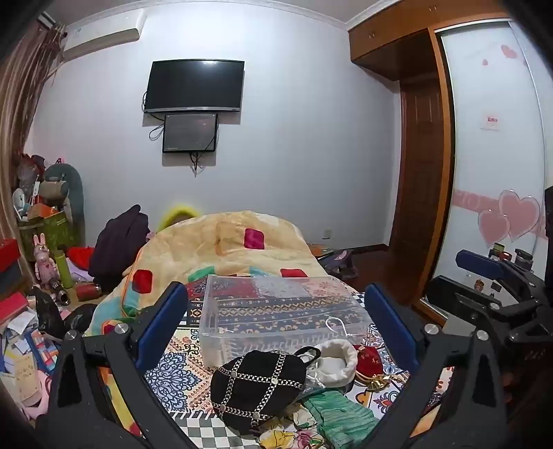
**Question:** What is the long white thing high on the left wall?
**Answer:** It is an air conditioner.

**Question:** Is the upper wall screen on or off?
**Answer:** The upper wall screen is off.

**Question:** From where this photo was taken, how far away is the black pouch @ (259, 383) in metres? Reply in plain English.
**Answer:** 0.18 m or so.

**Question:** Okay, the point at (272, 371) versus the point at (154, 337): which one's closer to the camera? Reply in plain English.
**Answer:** The point at (154, 337) is closer.

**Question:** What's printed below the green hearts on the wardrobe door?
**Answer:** The hearts are pink, not green.

